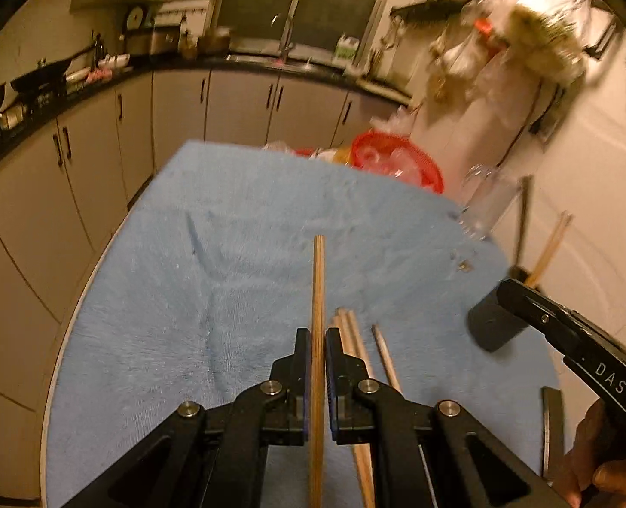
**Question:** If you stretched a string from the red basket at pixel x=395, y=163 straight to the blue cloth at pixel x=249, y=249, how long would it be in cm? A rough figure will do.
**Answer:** Roughly 57 centimetres

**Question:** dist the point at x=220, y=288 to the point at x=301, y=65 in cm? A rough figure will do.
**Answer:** Roughly 157 centimetres

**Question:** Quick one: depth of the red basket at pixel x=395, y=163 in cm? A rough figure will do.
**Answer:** Roughly 71 centimetres

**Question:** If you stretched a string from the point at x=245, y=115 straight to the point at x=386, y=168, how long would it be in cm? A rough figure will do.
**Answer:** Roughly 96 centimetres

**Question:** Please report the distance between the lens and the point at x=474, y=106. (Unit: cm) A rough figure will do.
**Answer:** Roughly 72 centimetres

